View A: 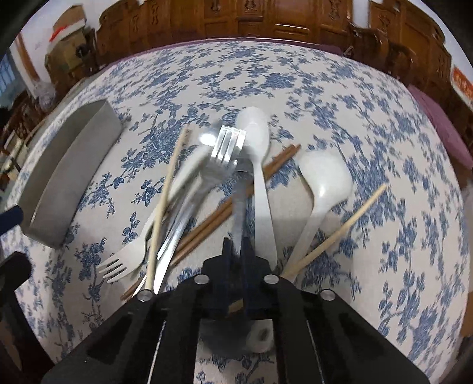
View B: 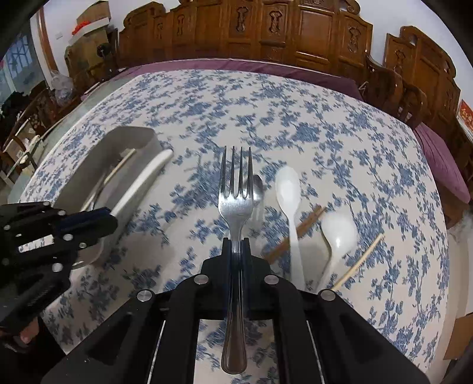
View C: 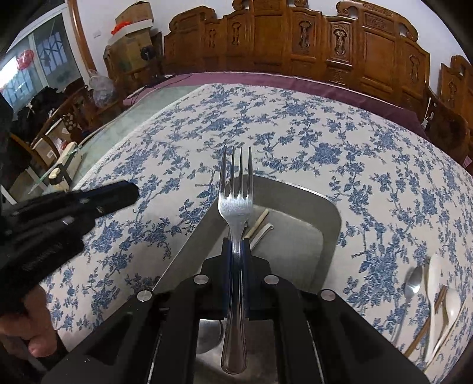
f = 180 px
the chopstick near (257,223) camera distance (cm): 21.1
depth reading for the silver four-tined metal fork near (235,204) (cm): 13.7
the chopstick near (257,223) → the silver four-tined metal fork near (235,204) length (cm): 8.2
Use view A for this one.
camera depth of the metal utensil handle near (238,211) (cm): 13.6
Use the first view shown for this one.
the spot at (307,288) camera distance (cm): 11.0
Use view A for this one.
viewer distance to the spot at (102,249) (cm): 13.5
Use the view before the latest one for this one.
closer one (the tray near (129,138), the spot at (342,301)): spot at (342,301)
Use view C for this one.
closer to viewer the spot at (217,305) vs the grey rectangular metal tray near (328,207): spot at (217,305)
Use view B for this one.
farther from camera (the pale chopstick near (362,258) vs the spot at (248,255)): pale chopstick near (362,258)
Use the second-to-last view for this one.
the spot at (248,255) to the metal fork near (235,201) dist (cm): 5.0
